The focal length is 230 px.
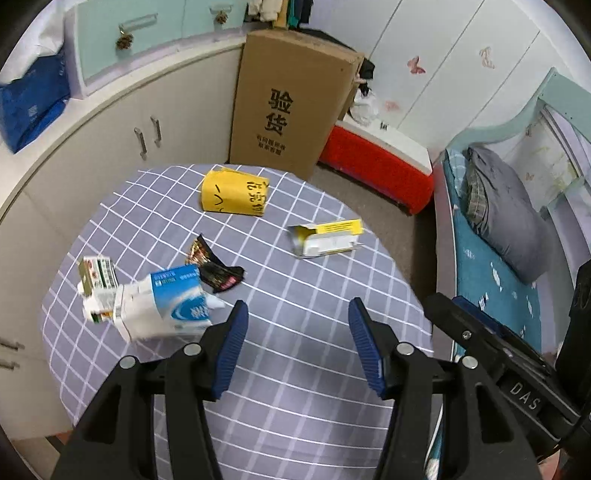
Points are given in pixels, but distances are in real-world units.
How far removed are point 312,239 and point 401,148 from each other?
49.04 inches

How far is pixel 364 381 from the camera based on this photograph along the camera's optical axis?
25.5cm

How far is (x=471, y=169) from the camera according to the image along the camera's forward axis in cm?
107.5

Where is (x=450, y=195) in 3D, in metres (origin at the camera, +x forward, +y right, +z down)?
(1.115, 0.909, -0.265)

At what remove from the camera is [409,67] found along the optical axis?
39.15 inches

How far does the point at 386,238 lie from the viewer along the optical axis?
1.350 meters

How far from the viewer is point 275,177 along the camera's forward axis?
38.9 cm

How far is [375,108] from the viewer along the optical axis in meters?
1.198

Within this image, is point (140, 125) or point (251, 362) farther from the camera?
point (140, 125)

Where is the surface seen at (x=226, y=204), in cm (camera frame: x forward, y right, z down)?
(30.9, -9.5, -4.9)

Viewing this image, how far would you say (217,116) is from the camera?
2.824 feet

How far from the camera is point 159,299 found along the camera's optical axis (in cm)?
21.2

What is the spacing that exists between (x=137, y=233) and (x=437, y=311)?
1.164ft

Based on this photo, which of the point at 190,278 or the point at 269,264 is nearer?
the point at 190,278

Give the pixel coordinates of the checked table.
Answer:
[295, 408]

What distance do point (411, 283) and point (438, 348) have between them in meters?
0.556

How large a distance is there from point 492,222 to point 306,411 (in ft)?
4.077
